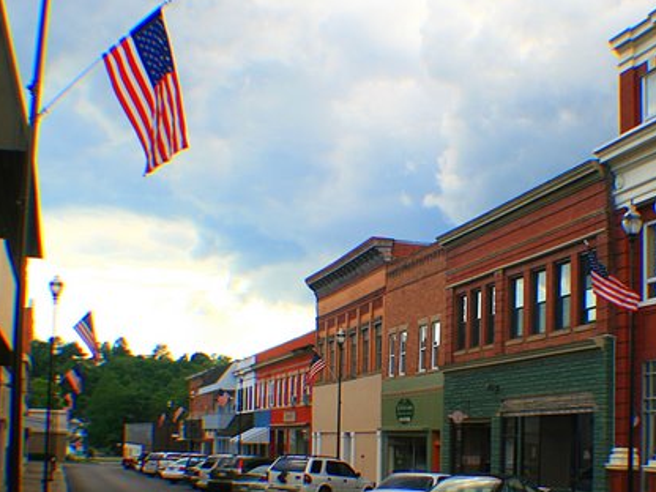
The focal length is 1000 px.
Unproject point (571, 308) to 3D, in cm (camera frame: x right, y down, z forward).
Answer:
(739, 188, 2964)

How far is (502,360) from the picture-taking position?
33.3 m

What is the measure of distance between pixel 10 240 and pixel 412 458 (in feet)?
67.6

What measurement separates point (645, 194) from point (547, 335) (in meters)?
6.43

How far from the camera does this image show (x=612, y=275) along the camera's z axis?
27397 millimetres

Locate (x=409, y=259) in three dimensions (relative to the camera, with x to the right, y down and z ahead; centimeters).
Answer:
(361, 61, 4378)

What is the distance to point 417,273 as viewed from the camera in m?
42.9

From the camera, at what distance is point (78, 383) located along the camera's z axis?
147ft

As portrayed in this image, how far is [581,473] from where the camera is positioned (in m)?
28.4

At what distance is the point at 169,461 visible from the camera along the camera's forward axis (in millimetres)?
57975

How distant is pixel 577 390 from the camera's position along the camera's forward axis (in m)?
28.6

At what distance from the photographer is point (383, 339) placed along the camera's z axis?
4631 centimetres

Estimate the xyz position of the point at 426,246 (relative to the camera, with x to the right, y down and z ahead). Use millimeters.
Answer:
(4566, 58, 45729)

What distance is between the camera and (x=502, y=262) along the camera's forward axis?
34.1 m
